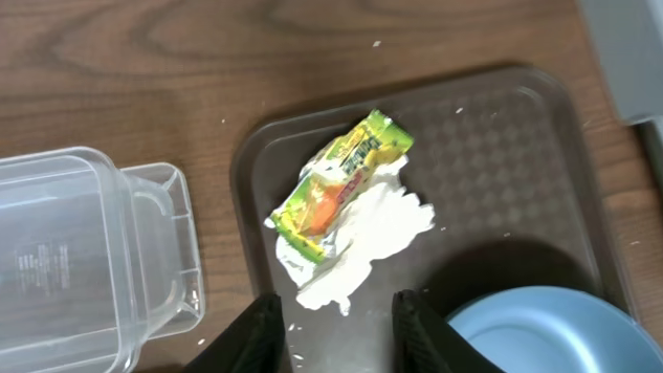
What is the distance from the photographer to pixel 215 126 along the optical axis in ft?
0.985

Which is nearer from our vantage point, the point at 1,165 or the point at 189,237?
the point at 1,165

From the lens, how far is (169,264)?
282mm

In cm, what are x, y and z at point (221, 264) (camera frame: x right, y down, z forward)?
(-9.3, 6.6, 28.9)

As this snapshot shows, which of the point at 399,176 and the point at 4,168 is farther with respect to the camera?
the point at 399,176

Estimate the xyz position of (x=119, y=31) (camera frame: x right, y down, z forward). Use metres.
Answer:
(-0.191, -0.140, 0.307)

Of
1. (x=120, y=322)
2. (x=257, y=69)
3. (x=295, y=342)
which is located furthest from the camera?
(x=257, y=69)

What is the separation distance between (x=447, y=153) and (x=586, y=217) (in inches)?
5.28

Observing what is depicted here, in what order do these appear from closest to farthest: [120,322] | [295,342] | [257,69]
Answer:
[120,322] < [295,342] < [257,69]

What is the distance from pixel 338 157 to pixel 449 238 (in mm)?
119

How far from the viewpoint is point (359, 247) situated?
0.270 metres

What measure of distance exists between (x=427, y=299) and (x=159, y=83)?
30.1 cm

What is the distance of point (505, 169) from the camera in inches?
11.72

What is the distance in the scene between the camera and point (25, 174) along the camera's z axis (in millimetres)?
201

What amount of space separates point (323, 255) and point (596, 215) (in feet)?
0.798

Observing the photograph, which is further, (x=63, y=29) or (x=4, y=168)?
(x=63, y=29)

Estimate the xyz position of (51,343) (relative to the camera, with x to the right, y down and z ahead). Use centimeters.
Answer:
(-22.2, 12.4, 26.9)

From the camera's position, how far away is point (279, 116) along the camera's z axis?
0.989 ft

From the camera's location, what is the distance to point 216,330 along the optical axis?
284mm

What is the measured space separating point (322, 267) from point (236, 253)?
77 mm

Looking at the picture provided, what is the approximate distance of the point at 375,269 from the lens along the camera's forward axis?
0.289m

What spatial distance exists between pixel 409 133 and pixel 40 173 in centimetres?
26.4

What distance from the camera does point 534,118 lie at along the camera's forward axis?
302mm
